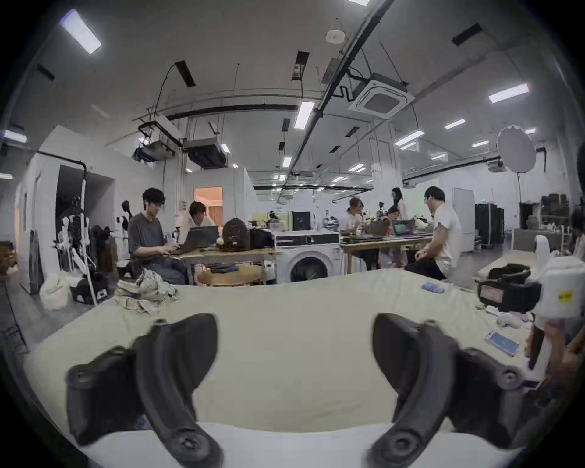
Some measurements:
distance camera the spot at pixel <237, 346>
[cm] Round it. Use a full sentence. From the lens, the spot at pixel <237, 346> is about 46 cm away.
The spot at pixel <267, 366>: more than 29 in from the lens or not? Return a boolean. False
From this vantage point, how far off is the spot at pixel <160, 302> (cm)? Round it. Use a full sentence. Along the camera's viewing axis, the spot at pixel <160, 302> is 64 cm out.
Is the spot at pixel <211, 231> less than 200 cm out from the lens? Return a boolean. True
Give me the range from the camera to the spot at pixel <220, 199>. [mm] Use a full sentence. The estimated depth of the spot at pixel <220, 199> from the camera is 5909 mm.
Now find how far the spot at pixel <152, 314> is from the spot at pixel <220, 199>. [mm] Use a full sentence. A straight line from the spot at pixel <220, 199> to the spot at pixel <152, 314> would be 5960 mm long.
